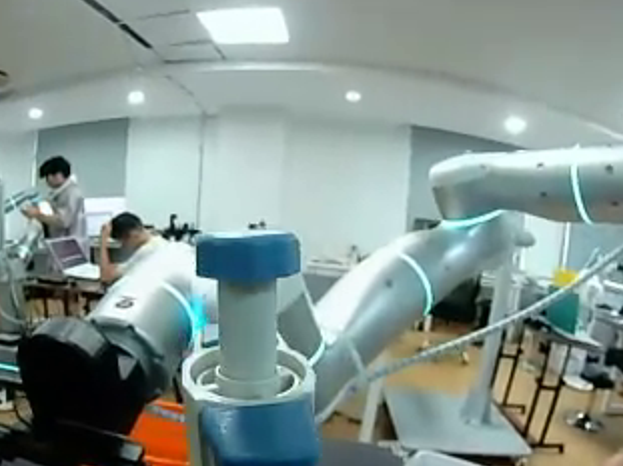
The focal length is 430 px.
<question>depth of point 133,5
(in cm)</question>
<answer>246.4 cm.</answer>
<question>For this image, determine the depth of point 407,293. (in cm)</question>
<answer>48.3 cm.</answer>
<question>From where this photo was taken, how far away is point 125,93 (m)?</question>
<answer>4.232 m.</answer>
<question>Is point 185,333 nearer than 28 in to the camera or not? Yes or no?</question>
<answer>Yes.</answer>
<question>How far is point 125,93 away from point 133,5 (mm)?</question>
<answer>1955 mm.</answer>
